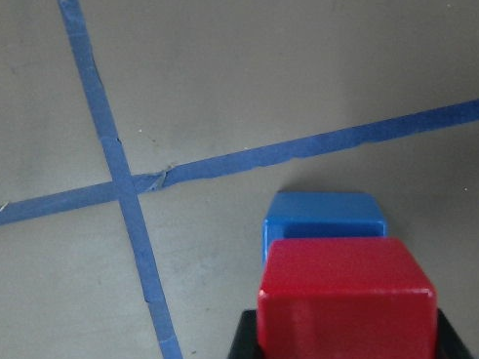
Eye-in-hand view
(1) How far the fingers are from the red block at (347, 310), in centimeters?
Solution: roughly 3.7cm
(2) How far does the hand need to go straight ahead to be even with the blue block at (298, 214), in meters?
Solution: About 0.031m along the axis.
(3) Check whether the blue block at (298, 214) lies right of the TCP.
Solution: nope
